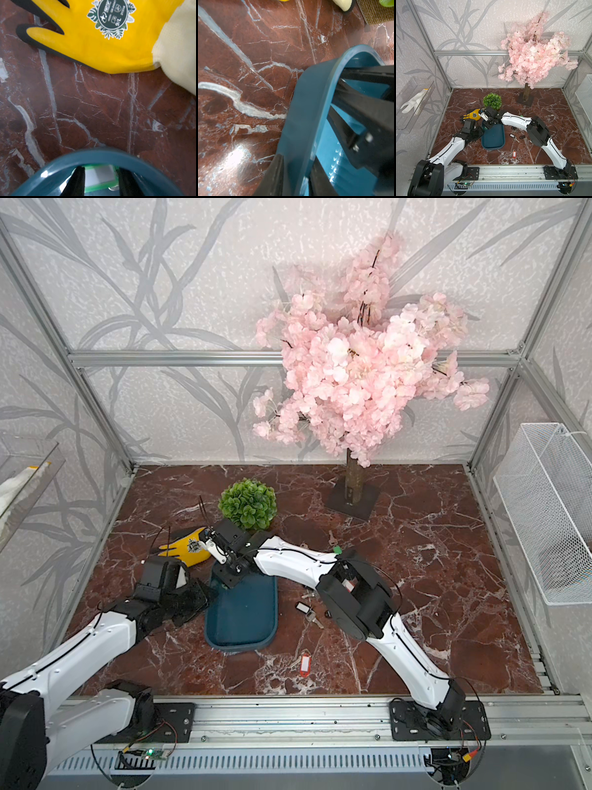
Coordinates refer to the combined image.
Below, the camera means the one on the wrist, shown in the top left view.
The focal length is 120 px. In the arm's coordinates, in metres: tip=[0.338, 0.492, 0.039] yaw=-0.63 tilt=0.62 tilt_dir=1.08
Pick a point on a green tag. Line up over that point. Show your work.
Green tag: pixel (100, 177)
Spot straight below the gripper: (104, 160)
Error right in the image ≈ -0.003 m
Error up in the image ≈ -0.012 m
Image right, in the arm's axes = (cos(yaw), sin(yaw)) = (cos(-0.63), sin(-0.63)) = (0.808, -0.589)
Image up, in the arm's axes = (-sin(yaw), cos(yaw)) = (0.589, 0.808)
Move = error right × image right + error up × image up = -0.003 × (0.808, -0.589) + (-0.012) × (0.589, 0.808) = (-0.009, -0.008) m
Target = tip + move = (0.338, 0.492) + (-0.009, -0.008) = (0.329, 0.484) m
Distance to move = √((-0.009)² + (-0.008)²) = 0.012 m
Lined up to begin with (within 0.02 m)? 0.012 < 0.02, so yes
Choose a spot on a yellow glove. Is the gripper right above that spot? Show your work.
Yellow glove: pixel (100, 36)
Spot straight below the gripper: (104, 160)
Error right in the image ≈ -0.003 m
Error up in the image ≈ 0.109 m
Image right, in the arm's axes = (cos(yaw), sin(yaw)) = (cos(-0.63), sin(-0.63)) = (0.808, -0.589)
Image up, in the arm's axes = (-sin(yaw), cos(yaw)) = (0.589, 0.808)
Move = error right × image right + error up × image up = -0.003 × (0.808, -0.589) + 0.109 × (0.589, 0.808) = (0.062, 0.090) m
Target = tip + move = (0.338, 0.492) + (0.062, 0.090) = (0.400, 0.582) m
Distance to move = √(0.062² + 0.090²) = 0.109 m
Lined up (within 0.02 m)? 0.109 ≥ 0.02, so no
